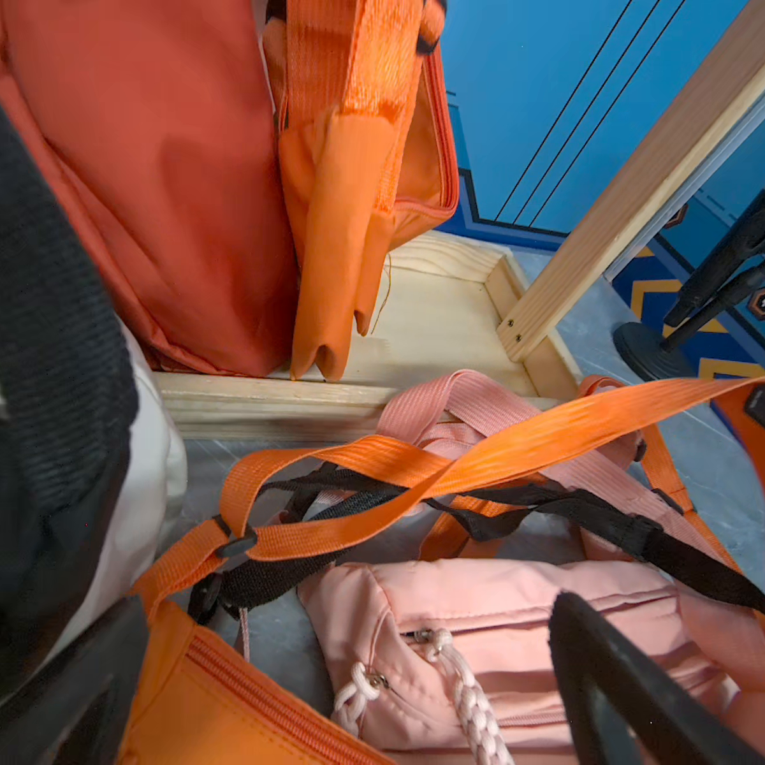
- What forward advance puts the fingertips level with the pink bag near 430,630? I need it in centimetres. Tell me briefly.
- I'd say 7.8cm.
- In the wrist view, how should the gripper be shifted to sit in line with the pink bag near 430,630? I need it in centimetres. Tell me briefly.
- 4.0cm to the right and 12.0cm down, then it's aligned.
